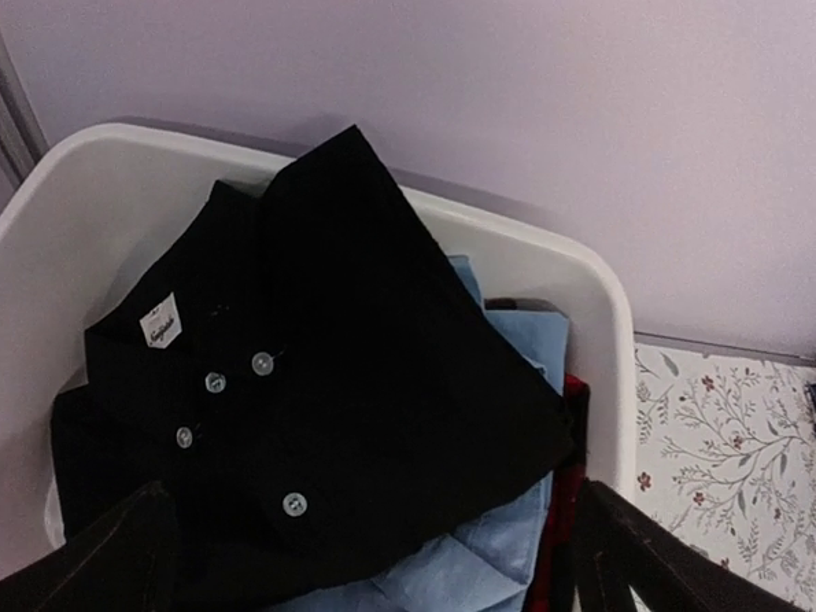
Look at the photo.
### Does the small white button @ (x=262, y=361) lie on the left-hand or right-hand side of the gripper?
Left.

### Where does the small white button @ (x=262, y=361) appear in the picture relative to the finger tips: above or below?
Above.

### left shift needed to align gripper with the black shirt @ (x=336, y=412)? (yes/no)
Yes.

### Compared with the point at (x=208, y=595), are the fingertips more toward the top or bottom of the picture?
Top.

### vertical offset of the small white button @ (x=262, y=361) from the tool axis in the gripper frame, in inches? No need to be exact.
2 in down.

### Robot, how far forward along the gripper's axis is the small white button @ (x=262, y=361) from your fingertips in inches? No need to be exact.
Roughly 5 in.

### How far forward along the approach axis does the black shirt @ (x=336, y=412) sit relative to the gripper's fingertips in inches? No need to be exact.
Roughly 4 in.

